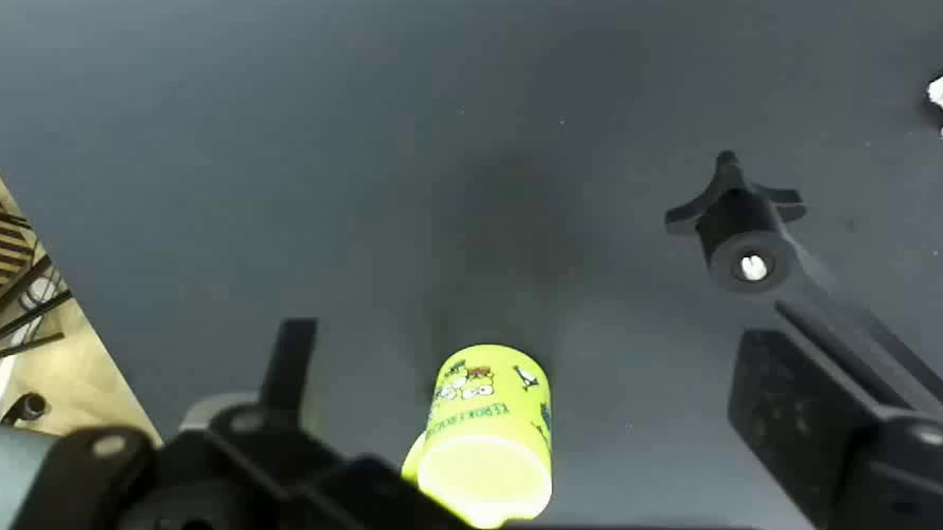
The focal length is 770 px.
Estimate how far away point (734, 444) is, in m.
0.584
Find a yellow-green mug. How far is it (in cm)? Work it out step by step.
Location: (477, 462)
Edge pixels: (430, 412), (550, 459)
Size in the image = √((550 − 430)² + (459 − 412)²) = 129 px
True size ≈ 8.7 cm
Distance from the camera = focal length × true size ÷ size in the image = 770 × 8.7 ÷ 129 = 51.9 cm
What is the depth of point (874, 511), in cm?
9.1
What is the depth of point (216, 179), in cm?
54.5
